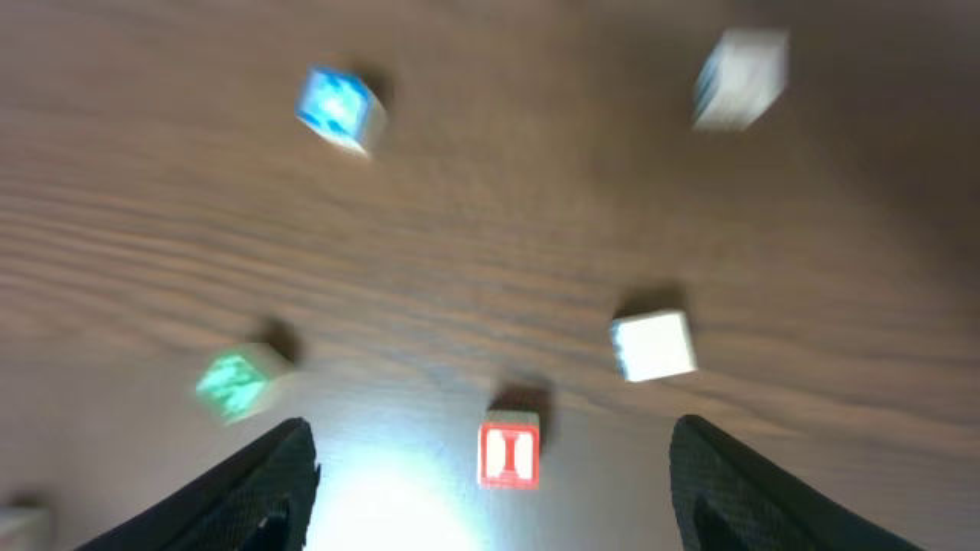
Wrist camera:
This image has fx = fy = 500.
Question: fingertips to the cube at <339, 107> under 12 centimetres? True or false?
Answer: False.

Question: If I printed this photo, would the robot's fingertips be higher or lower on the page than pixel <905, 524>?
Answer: Higher.

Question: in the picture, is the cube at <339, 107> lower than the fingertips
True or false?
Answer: False.

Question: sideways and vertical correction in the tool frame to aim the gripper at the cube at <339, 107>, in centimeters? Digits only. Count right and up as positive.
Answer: (-7.9, 4.2)

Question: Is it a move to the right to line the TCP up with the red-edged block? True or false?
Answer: True.

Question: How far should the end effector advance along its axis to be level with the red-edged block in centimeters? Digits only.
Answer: 12.2

